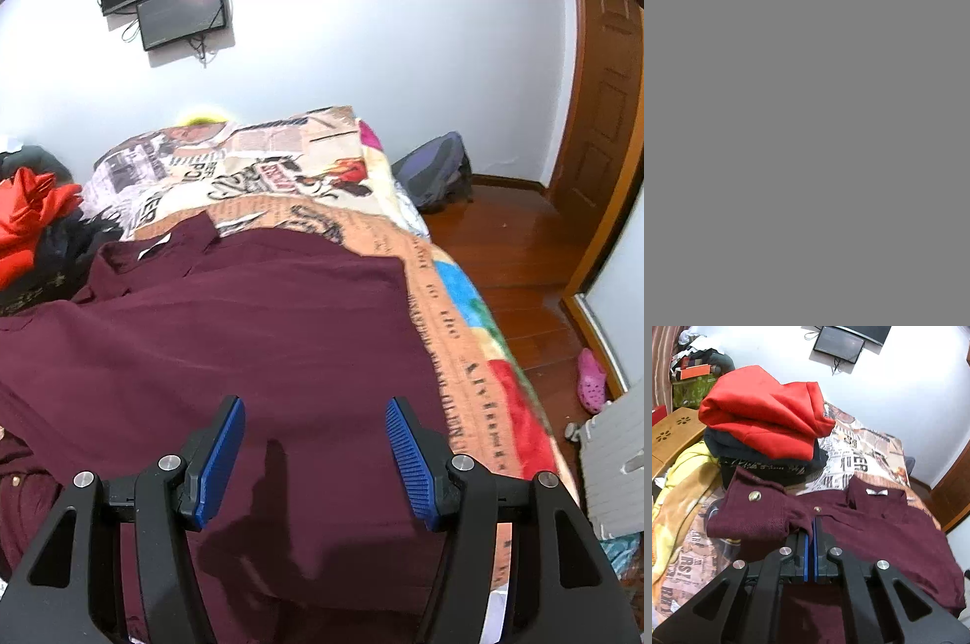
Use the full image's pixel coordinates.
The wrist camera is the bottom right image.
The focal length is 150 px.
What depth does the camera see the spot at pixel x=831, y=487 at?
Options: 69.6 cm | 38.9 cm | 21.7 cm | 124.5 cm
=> 38.9 cm
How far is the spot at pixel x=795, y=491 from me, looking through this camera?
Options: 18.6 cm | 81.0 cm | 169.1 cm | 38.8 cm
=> 38.8 cm
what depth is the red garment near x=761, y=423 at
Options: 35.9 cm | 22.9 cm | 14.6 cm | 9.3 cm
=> 22.9 cm
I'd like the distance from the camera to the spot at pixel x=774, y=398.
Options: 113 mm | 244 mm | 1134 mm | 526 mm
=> 244 mm
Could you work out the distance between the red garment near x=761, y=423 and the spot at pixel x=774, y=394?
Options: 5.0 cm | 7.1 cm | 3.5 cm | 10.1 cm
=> 7.1 cm
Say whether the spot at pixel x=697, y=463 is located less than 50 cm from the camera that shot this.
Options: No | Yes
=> Yes
